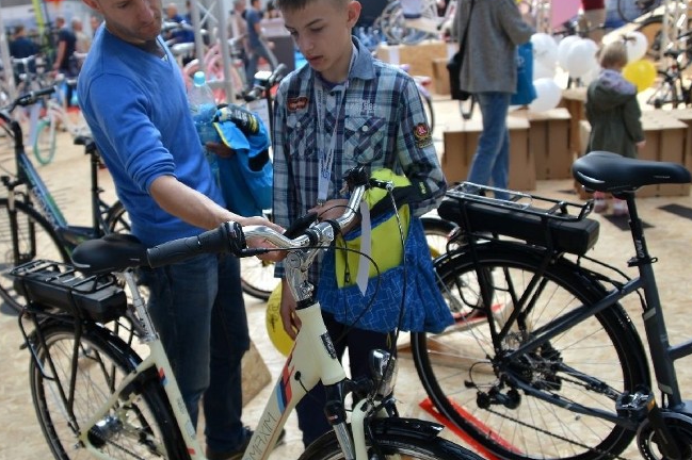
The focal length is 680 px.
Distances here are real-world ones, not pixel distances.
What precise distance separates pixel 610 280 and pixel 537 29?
9.93 meters

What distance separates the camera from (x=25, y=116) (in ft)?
31.4

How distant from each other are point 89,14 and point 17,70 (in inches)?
218

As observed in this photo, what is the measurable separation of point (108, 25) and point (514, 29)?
287cm

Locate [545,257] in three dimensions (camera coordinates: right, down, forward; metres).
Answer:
(0.60, 0.08, 2.06)

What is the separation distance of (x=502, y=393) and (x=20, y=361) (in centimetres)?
259

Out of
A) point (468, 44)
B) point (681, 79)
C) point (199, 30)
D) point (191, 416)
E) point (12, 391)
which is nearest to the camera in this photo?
point (191, 416)

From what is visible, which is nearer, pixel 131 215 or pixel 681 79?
pixel 131 215

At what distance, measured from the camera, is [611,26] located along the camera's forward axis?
15.1 metres

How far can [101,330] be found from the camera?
1.99 meters

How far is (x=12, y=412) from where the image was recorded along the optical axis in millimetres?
3056

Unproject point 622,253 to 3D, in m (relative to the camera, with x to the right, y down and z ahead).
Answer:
(1.67, 0.14, 4.18)

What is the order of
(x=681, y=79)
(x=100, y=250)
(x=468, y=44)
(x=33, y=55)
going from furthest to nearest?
(x=33, y=55) → (x=681, y=79) → (x=468, y=44) → (x=100, y=250)

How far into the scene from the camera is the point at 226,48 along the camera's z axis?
629 centimetres

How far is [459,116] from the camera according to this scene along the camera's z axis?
9.32m

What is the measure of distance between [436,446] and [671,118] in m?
4.78

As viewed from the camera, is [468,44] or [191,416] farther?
[468,44]

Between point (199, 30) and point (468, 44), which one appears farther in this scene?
point (199, 30)

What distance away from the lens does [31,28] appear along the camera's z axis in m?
16.7

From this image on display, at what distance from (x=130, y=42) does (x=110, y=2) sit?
11 cm

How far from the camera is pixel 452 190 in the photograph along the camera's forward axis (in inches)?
87.9

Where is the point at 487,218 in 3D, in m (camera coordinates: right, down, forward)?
(0.44, -0.03, 2.12)

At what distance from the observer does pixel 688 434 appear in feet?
6.18
